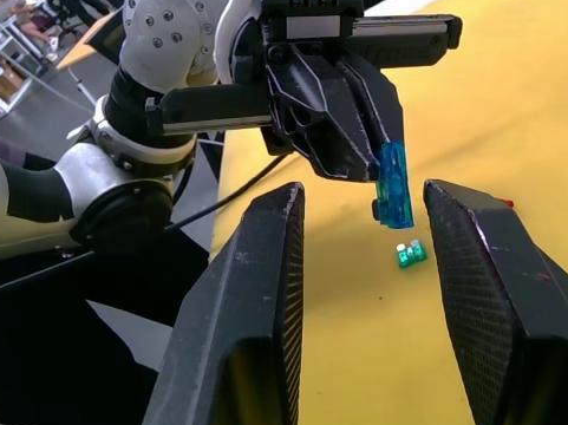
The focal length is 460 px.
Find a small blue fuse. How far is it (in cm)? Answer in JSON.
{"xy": [392, 184], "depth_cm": 9.4}
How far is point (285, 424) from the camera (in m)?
0.06
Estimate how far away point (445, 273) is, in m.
0.09
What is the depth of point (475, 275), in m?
0.07
